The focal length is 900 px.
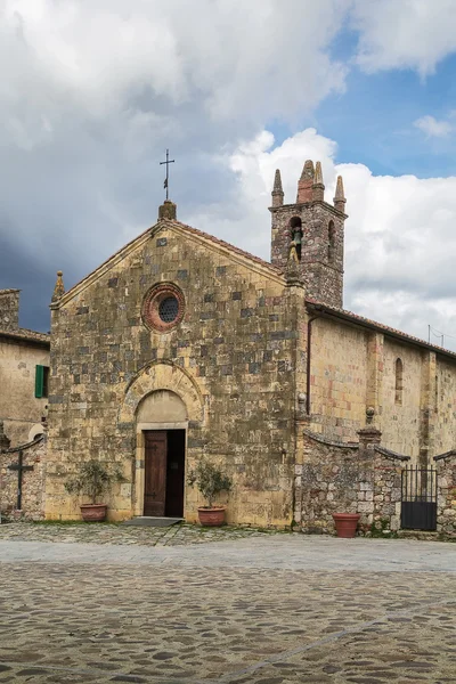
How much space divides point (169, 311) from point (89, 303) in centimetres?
289

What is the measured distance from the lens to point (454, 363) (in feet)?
107

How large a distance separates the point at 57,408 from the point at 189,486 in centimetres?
537

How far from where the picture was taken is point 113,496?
25891mm

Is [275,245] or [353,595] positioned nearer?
[353,595]

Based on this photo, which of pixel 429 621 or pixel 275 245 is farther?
pixel 275 245

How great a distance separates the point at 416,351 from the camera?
97.4ft

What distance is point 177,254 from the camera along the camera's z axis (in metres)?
25.9

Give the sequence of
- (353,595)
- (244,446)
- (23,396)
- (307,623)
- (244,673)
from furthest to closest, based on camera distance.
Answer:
1. (23,396)
2. (244,446)
3. (353,595)
4. (307,623)
5. (244,673)

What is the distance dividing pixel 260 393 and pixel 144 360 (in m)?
4.09

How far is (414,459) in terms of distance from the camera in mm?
28984

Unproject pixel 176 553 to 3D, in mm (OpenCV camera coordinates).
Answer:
(-1027, 4187, 17781)

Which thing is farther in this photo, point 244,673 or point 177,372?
point 177,372

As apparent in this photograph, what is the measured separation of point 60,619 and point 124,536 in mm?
12093

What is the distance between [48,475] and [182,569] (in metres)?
13.2

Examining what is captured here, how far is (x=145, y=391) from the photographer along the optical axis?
25.9 m

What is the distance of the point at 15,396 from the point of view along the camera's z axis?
110ft

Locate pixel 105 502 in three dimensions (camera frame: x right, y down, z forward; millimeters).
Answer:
(-3550, 4640, 26016)

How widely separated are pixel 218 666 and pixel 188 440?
17588 mm

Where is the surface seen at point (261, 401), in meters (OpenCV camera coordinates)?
(0.89, 1.58, 23.70)

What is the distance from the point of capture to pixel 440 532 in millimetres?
20750

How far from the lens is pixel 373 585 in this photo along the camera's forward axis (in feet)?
41.2

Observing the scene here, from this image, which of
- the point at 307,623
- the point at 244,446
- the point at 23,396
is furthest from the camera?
the point at 23,396
